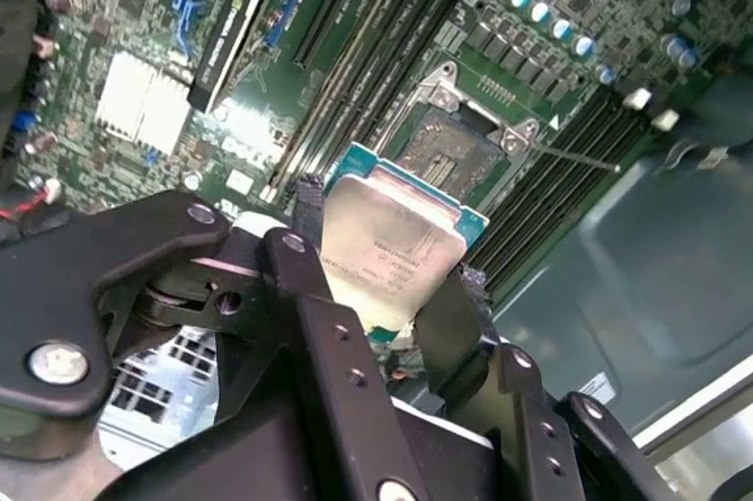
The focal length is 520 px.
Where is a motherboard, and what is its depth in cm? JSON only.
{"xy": [516, 89], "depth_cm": 27.2}
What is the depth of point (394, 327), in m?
0.162
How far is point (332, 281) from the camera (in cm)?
15.2
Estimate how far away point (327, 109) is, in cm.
28.0
